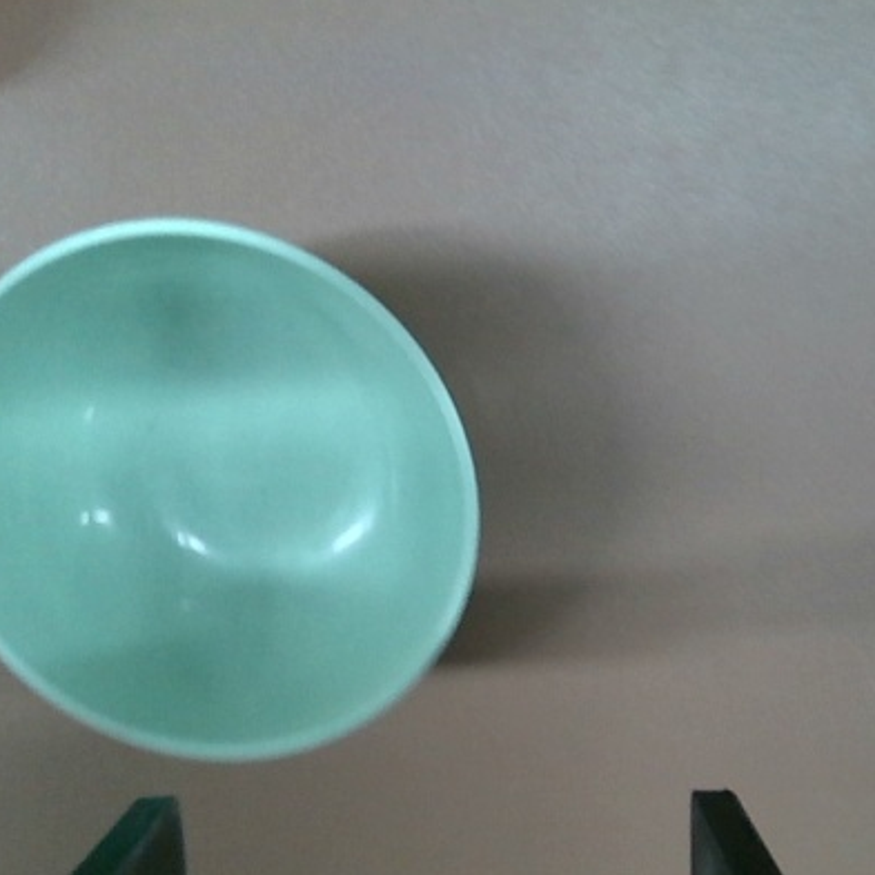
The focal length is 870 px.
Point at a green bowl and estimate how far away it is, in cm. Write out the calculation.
Location: (192, 488)
Endpoints: (14, 673), (382, 305)
Size in the image = √((382 - 14)² + (673 - 305)²) = 520 px
Actual size ≈ 14.0 cm
Distance from the camera = focal length × actual size / size in the image = 870 × 14.0 / 520 = 23.4 cm
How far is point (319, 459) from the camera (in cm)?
25.3
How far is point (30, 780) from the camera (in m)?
0.297
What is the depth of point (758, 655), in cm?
27.1
